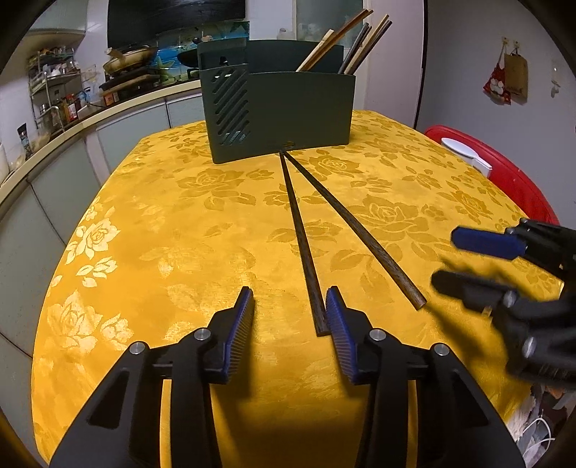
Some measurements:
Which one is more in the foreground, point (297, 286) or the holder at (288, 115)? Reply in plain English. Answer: point (297, 286)
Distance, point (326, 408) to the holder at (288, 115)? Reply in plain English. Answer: I'd say 11.8 inches.
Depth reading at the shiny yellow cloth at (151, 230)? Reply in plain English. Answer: The shiny yellow cloth at (151, 230) sits about 7.0 inches away.
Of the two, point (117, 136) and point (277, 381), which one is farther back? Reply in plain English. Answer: Point (117, 136), by depth.
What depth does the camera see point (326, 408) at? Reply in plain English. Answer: Depth: 3.3 inches.
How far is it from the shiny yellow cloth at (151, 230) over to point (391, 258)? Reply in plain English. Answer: That's roughly 8.0 inches.
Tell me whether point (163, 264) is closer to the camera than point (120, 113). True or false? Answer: True.
